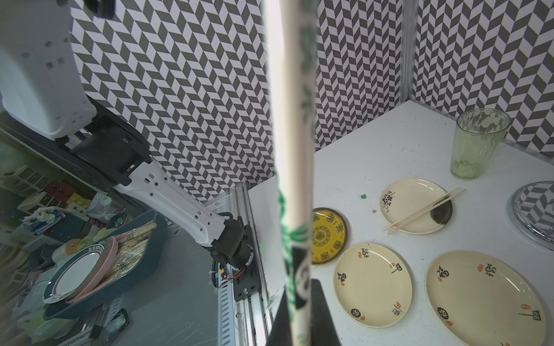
Say the depth of the spot at <146, 114>.
A) 52.8 cm
B) 27.5 cm
Answer:
A
What's the z-distance of the spot at <193, 40> from the camera?
A) 47.1 cm
B) 111.5 cm
C) 72.5 cm
D) 30.6 cm
Answer:
A
What is the distance between the camera and the spot at <324, 207>?
A) 24.4 cm
B) 16.3 cm
C) 54.4 cm
D) 36.4 cm
Answer:
C
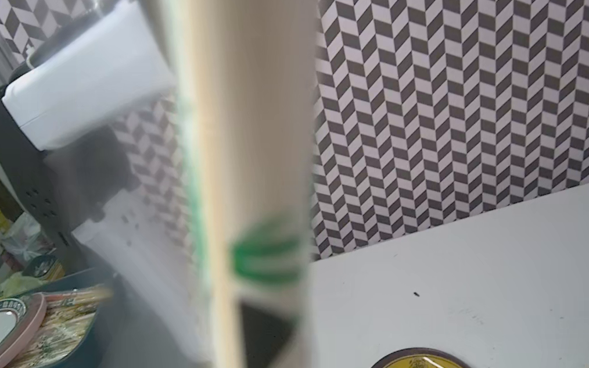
Say the depth of the spot at <449, 164>.
A) 146.3 cm
B) 68.7 cm
C) 100.3 cm
Answer:
B
What's the z-distance of the spot at <579, 364> from the camera?
A) 32.1 cm
B) 47.6 cm
C) 14.6 cm
D) 21.7 cm
Answer:
B
What is the distance between the camera and the spot at <423, 267>?
A) 65.7 cm
B) 130.5 cm
C) 259.4 cm
D) 515.3 cm
Answer:
A
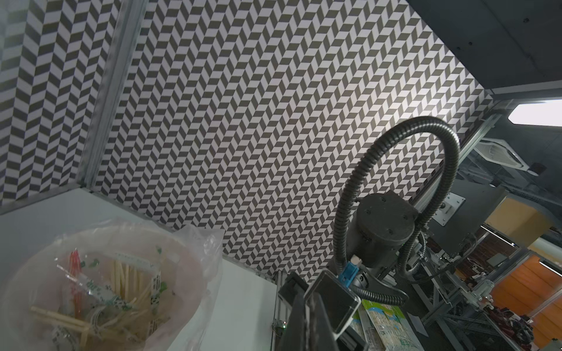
Say the depth of the spot at <512, 35>.
A) 204.7 cm
B) 106.2 cm
Answer:
A
What's the z-distance of the spot at <325, 194> from the camera?
A) 32.2 cm
B) 15.1 cm
C) 68.8 cm
Answer:
C
What is the distance between the camera and the spot at <296, 27>?
A) 74.3 cm
B) 51.6 cm
Answer:
B
